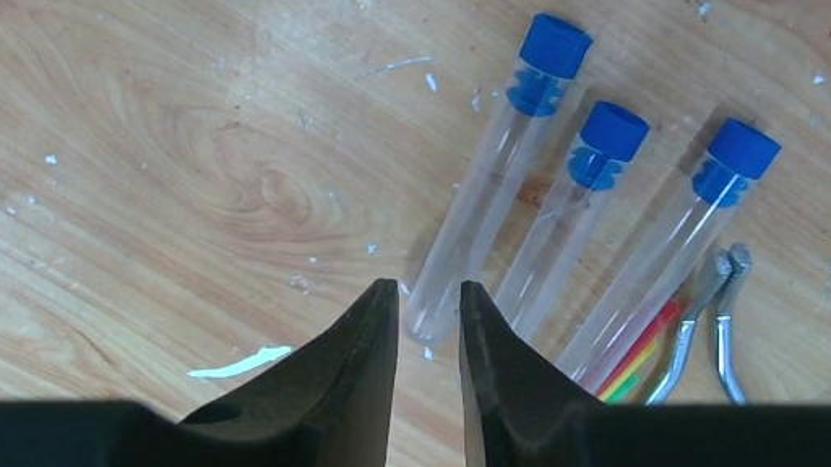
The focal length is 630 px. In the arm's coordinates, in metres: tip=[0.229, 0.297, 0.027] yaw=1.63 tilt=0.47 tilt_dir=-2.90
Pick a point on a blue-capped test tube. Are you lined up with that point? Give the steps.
Blue-capped test tube: at (601, 153)
Spot straight below the gripper: (433, 271)
Gap right in the picture ≈ 0.037 m
Gap up in the picture ≈ 0.036 m
Picture right, in the arm's axes = (cos(yaw), sin(yaw)) = (cos(1.63), sin(1.63)) = (-0.059, 0.998)
Picture up, in the arm's axes = (-sin(yaw), cos(yaw)) = (-0.998, -0.059)
Move = gap right * picture right + gap up * picture up = 0.037 * (-0.059, 0.998) + 0.036 * (-0.998, -0.059) = (-0.038, 0.035) m
Goal = tip + move = (0.229, 0.297) + (-0.038, 0.035) = (0.191, 0.332) m
Length of the move = sqrt((-0.038)^2 + 0.035^2) = 0.052 m
Lined up (within 0.02 m)? 0.052 >= 0.02, so no
